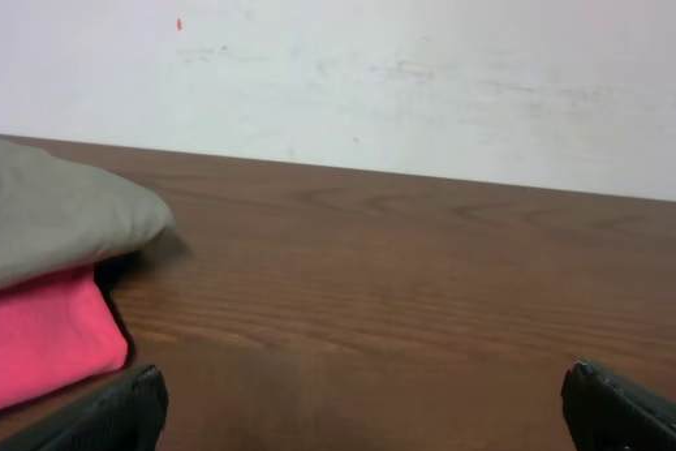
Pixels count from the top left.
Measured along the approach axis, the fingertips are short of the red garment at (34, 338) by 0.129m.
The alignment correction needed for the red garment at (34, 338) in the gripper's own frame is 0.201m to the left and 0.095m down.
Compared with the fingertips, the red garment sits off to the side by 0.201m to the left.
